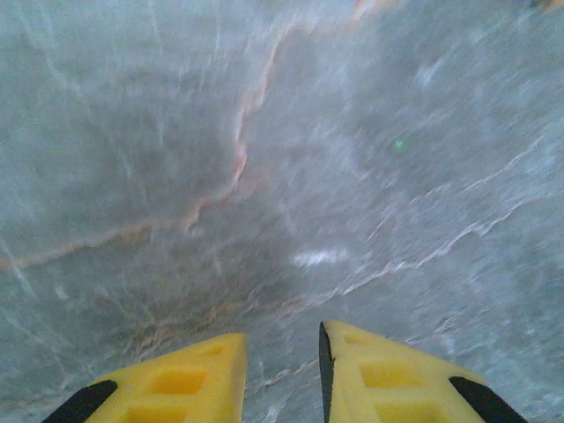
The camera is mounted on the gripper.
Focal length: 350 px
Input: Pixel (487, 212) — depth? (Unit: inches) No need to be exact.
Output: 5
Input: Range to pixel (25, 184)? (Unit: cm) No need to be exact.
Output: 8
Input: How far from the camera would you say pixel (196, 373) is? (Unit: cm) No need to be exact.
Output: 7
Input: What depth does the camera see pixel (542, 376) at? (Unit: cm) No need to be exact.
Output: 16
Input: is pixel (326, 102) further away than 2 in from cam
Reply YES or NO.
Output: YES
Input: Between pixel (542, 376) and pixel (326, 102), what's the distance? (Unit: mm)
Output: 168
